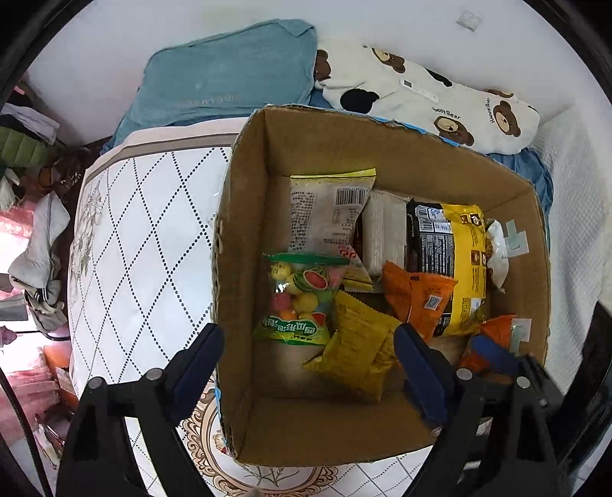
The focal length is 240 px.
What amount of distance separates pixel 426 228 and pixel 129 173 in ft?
1.205

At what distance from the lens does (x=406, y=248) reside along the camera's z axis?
8.75 inches

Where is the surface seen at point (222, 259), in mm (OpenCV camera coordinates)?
(-49, 0, 129)

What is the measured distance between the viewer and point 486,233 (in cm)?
22.1

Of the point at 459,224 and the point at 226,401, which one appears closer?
the point at 226,401

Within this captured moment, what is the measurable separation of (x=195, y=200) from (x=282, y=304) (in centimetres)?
14.8

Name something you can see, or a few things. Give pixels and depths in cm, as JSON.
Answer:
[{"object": "large glossy yellow-and-black bag", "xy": [455, 268], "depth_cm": 21.6}, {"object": "quilted white mattress", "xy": [145, 237], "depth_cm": 22.1}, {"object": "blocky white wrapped pack", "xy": [384, 233], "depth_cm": 21.9}, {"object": "teal pillow", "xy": [230, 77], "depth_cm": 59.1}, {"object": "fleecy white blanket", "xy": [421, 96], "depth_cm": 62.8}, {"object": "matte orange packet", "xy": [419, 298], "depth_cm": 19.3}]

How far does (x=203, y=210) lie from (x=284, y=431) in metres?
0.223

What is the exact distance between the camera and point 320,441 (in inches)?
5.25

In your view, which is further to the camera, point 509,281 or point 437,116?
point 437,116

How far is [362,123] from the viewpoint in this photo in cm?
15.6

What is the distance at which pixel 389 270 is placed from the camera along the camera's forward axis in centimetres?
21.1

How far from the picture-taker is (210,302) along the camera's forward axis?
0.219m

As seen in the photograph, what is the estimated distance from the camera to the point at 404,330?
98 millimetres

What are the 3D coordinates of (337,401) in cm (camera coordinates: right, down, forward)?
(2.9, 14.2, 20.2)

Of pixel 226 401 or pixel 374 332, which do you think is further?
pixel 374 332

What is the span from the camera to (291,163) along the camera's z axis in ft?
0.706

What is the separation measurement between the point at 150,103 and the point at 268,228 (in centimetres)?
85.5
